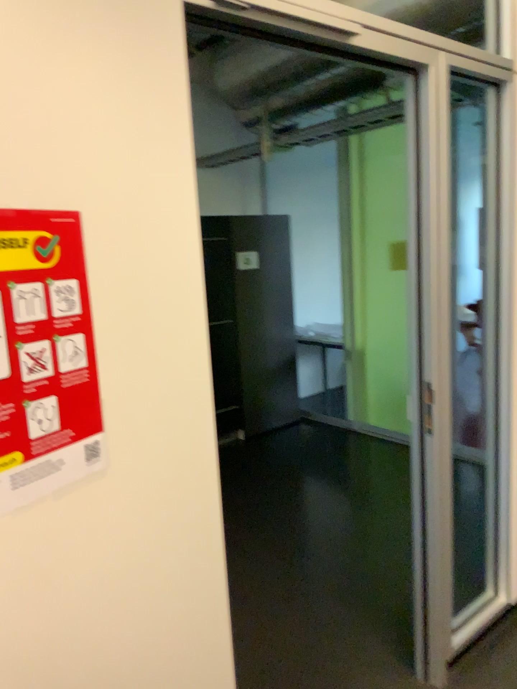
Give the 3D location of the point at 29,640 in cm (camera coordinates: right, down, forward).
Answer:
(-33, 44, 82)

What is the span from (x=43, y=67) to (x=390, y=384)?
4.17 meters

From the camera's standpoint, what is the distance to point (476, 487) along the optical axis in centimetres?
207

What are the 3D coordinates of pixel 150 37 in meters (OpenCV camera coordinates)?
(-0.19, -0.53, 1.01)

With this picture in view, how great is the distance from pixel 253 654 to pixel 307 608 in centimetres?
38

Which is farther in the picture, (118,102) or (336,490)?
(336,490)

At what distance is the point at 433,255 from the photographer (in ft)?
5.85

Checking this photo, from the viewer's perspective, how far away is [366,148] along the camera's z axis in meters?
4.51

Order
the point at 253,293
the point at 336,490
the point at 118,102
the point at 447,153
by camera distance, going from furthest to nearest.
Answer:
the point at 253,293 > the point at 336,490 > the point at 447,153 > the point at 118,102

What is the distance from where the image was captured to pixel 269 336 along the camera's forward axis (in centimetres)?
484

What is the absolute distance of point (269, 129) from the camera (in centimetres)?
414

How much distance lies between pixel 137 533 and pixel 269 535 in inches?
93.1

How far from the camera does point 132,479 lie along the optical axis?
1.01 meters

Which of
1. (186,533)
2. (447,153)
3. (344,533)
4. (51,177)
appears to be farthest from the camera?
(344,533)

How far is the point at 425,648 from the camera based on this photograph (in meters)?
2.00

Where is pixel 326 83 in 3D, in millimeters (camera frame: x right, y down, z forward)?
(381, -1413, 3170)

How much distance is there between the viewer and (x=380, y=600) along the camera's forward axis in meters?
2.59

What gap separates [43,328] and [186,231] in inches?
14.9

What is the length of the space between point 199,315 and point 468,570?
1.54 meters

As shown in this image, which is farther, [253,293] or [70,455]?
[253,293]

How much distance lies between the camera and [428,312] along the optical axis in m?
1.83

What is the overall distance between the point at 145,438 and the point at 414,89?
1.36 meters

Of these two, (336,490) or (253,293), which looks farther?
(253,293)
